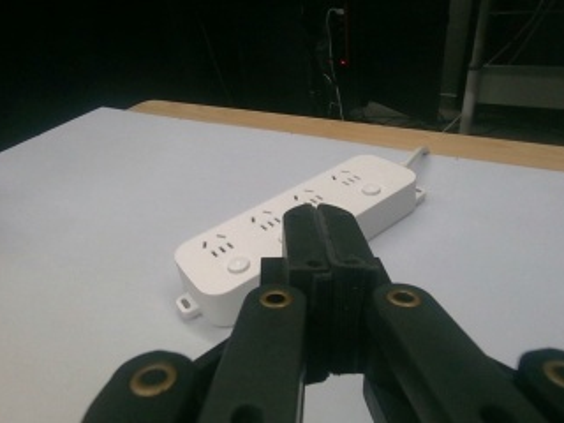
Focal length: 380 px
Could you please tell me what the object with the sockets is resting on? A table with a pale top.
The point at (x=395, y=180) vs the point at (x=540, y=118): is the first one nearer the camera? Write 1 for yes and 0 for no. 1
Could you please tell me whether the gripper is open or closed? It is closed.
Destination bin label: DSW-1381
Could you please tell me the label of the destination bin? DSW-1381
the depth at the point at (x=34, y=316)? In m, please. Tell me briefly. It's 0.27 m away.
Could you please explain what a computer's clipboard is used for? It temporarily holds copied or cut content so that it can be pasted elsewhere.
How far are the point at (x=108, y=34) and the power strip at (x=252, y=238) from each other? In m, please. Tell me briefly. 1.07 m
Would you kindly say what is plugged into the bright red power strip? The power strip is white, with nothing plugged into its sockets.
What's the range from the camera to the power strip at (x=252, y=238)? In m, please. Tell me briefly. It's roughly 0.28 m from the lens.
